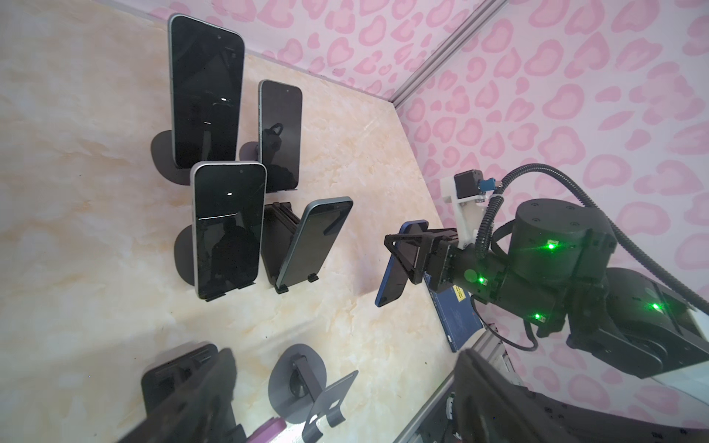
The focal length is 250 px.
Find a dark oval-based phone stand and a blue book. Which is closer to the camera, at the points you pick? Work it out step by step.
Dark oval-based phone stand: at (163, 162), depth: about 33.0 cm
Blue book: at (461, 323), depth: about 60.0 cm
Comparison: 33.0 < 60.0
Closer: dark oval-based phone stand
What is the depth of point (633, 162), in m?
0.506
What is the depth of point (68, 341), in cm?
22.8
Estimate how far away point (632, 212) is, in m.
0.515
